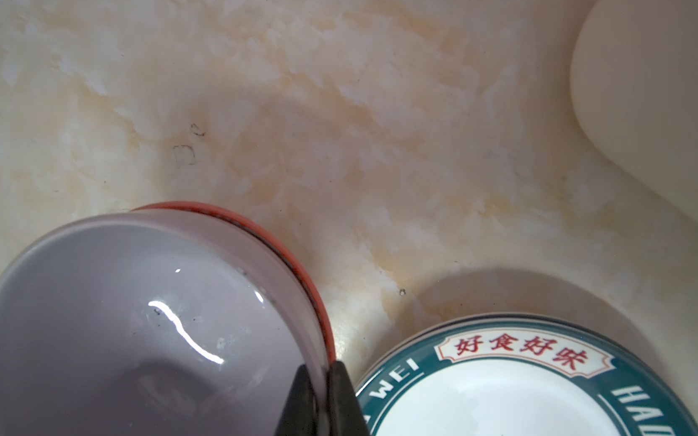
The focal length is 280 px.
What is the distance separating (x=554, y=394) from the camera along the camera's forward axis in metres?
0.155

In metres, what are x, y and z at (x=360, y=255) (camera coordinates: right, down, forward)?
(0.006, 0.019, 0.159)

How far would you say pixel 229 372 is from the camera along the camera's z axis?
130 millimetres

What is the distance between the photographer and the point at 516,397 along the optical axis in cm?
15.6

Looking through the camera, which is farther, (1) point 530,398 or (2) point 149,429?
(1) point 530,398

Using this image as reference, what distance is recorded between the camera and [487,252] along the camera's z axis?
0.158 metres

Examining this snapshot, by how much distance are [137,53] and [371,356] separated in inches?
8.27

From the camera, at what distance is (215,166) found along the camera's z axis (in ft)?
0.508

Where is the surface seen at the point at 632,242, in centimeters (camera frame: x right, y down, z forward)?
(14.2, 1.2, 15.7)

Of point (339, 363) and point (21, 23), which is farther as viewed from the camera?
point (21, 23)

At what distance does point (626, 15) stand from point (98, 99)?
277 mm

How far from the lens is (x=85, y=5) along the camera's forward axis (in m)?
0.147

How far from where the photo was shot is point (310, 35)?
148 millimetres

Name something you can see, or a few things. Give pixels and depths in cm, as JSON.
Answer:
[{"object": "green-rimmed white plate", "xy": [496, 422], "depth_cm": 15.9}, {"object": "glossy lavender bowl", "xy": [126, 360], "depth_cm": 11.7}]

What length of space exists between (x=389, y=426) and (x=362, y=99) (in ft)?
0.543

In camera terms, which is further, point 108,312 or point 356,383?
point 356,383

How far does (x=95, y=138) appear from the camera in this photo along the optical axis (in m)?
0.154

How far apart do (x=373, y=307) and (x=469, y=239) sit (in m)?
0.062
